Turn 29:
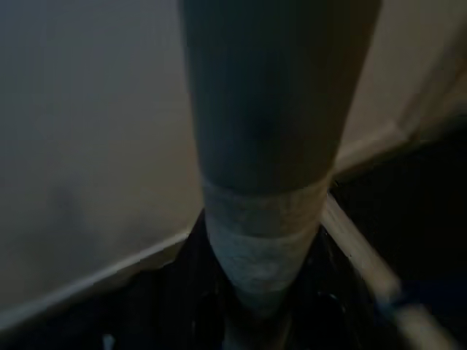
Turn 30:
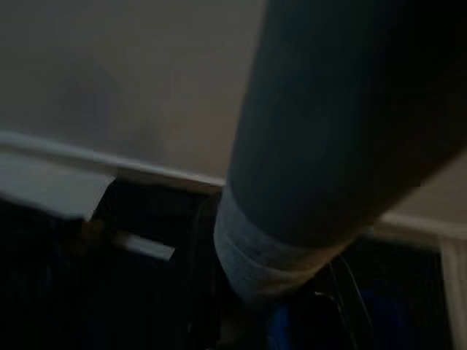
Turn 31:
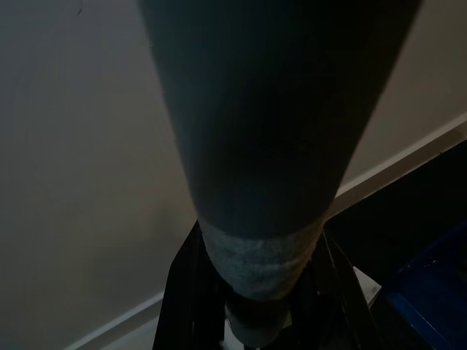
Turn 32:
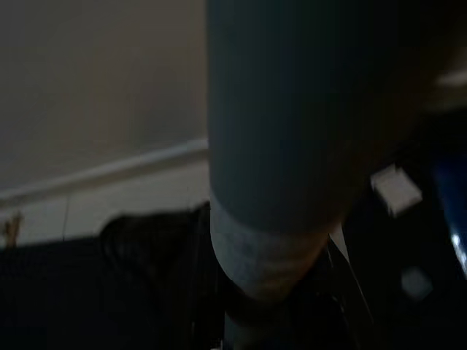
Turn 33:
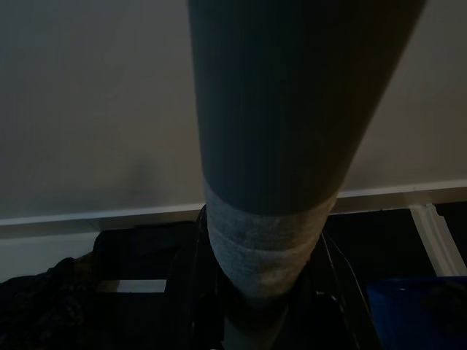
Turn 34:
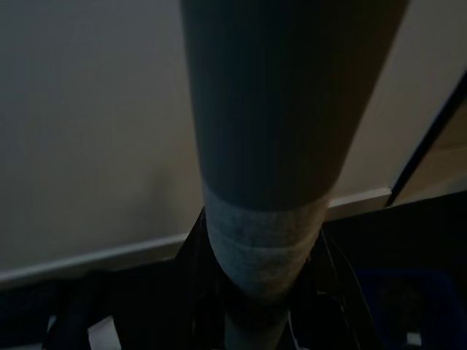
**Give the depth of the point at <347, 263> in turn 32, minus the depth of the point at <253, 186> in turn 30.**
2.1cm.

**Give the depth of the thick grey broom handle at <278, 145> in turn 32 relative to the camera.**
4.6cm.

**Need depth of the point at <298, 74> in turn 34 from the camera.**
4.2cm.

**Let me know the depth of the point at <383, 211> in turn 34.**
80.8cm.

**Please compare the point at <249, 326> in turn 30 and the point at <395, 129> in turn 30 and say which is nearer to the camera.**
The point at <395, 129> in turn 30.

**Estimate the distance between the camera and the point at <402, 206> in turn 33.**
77.3cm.

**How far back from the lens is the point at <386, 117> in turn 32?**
4.4cm.

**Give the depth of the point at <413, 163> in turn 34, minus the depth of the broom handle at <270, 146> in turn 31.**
65.8cm.

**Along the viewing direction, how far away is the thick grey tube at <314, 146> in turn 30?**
3.9cm.

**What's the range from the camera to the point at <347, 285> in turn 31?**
6.6cm.

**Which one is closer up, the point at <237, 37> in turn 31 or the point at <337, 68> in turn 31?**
The point at <337, 68> in turn 31.

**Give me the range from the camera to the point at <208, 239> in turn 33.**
7.3cm.

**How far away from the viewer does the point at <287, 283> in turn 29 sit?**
6.6cm.

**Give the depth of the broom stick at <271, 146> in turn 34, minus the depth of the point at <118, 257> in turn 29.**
-52.2cm.

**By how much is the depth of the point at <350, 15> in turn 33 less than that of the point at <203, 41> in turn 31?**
3.7cm.

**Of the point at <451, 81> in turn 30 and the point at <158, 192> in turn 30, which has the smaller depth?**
The point at <451, 81> in turn 30.

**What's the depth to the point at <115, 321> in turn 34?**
67.9cm.

